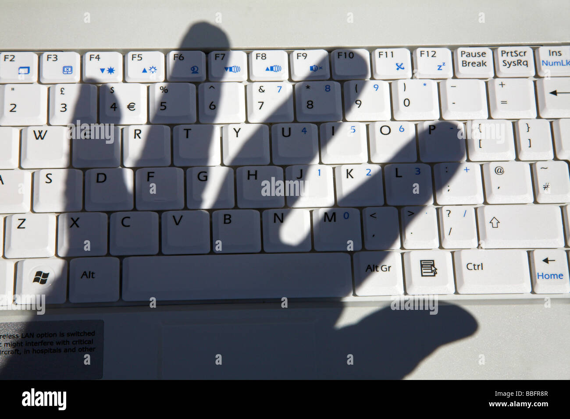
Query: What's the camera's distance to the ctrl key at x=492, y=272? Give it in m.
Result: About 0.156 meters
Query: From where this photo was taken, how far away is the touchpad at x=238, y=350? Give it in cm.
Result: About 15.0 centimeters
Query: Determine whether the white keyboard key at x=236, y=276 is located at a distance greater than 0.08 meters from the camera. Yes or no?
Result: Yes
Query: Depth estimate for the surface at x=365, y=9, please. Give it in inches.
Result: About 6.6 inches
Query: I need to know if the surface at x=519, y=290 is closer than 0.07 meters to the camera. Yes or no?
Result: No
